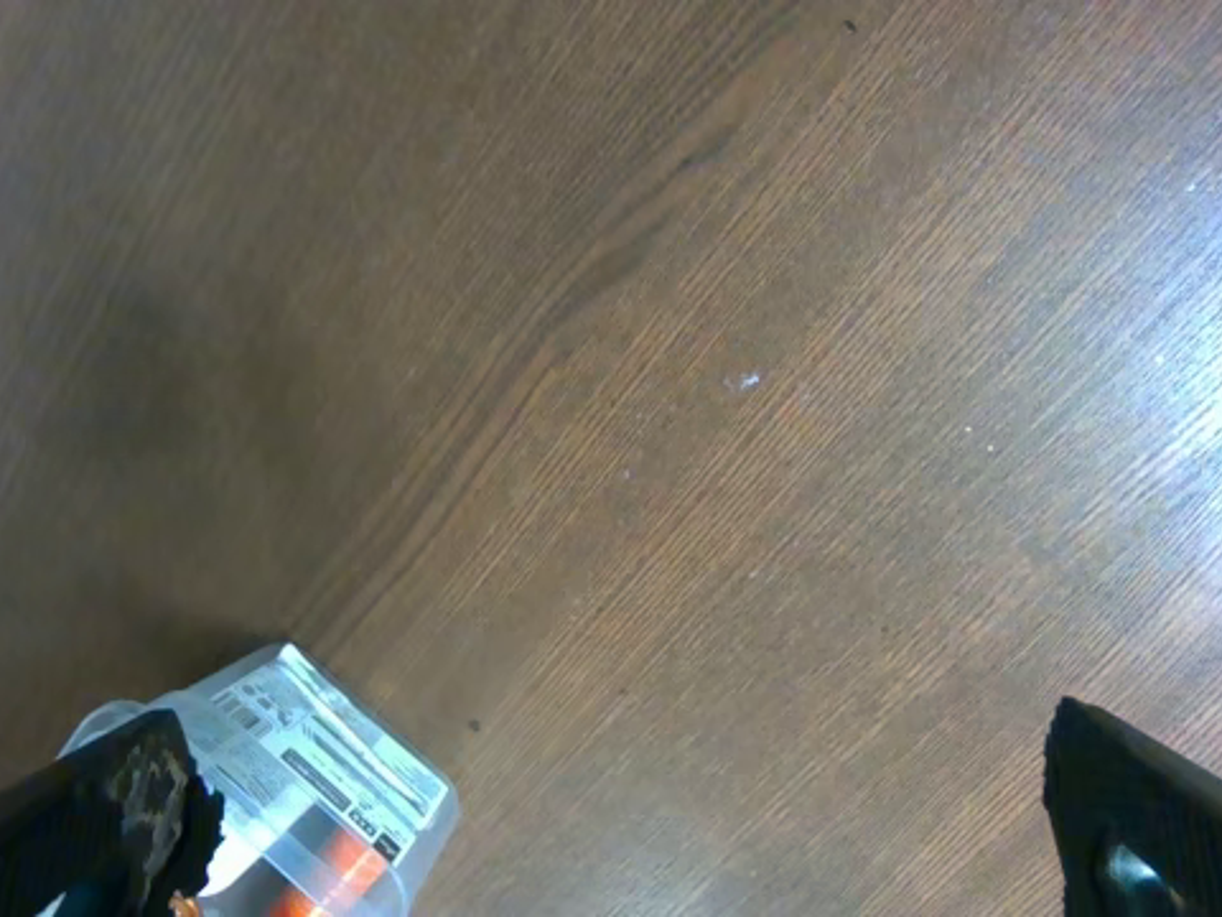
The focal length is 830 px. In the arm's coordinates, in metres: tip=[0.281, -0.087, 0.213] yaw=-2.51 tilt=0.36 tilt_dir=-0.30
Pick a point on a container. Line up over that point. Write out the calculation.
Container: at (344, 806)
Where the gripper would land: (720, 466)
Error right in the picture ≈ -0.126 m
Error up in the picture ≈ -0.120 m
Picture right, in the arm's axes = (cos(yaw), sin(yaw)) = (cos(-2.51), sin(-2.51)) = (-0.807, -0.590)
Picture up, in the arm's axes = (-sin(yaw), cos(yaw)) = (0.590, -0.807)
Move = error right × picture right + error up × picture up = -0.126 × (-0.807, -0.590) + (-0.120) × (0.590, -0.807) = (0.031, 0.171) m
New position = tip + move = (0.281, -0.087) + (0.031, 0.171) = (0.312, 0.084) m
Length of the move = √(0.031² + 0.171²) = 0.174 m
Lined up to begin with (within 0.02 m)? 0.174 ≥ 0.02, so no
